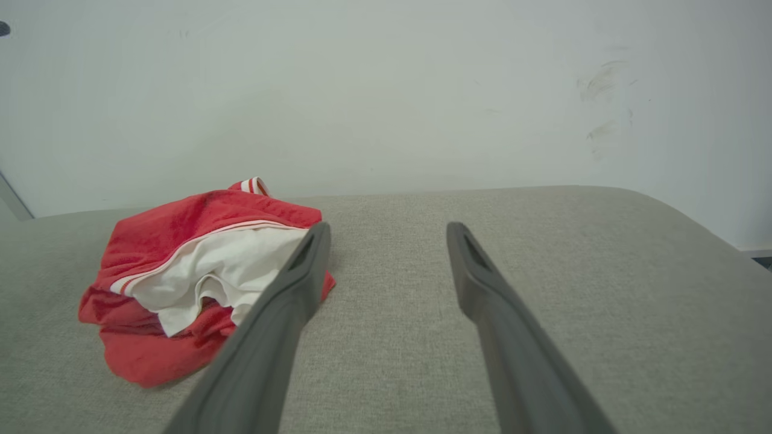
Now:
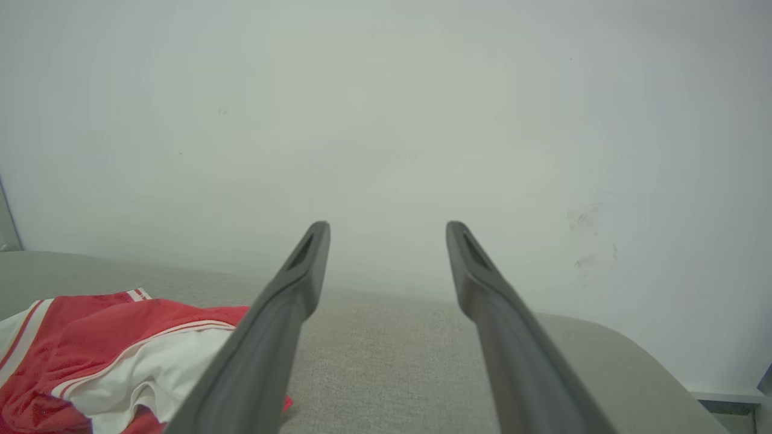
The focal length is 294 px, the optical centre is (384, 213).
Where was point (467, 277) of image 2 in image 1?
on the gripper
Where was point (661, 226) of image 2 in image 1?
[680, 80]
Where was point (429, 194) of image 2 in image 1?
[423, 84]
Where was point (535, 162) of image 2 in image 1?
[536, 24]
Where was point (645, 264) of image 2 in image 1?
[663, 125]
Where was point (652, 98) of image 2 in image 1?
out of view
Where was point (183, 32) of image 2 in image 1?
out of view
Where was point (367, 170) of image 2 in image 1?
[351, 70]
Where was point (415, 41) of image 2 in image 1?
out of view
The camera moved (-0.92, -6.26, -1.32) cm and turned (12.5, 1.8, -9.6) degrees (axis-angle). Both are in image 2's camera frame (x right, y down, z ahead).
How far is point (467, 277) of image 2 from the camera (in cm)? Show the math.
Same point in image 1: it moves with the camera, so can't triangulate
Estimated depth ≈ 8.2 cm
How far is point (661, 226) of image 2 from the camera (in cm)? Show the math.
Same point in image 1: (680, 80)
Lens distortion: too large to triangulate
Estimated depth ≈ 56.2 cm
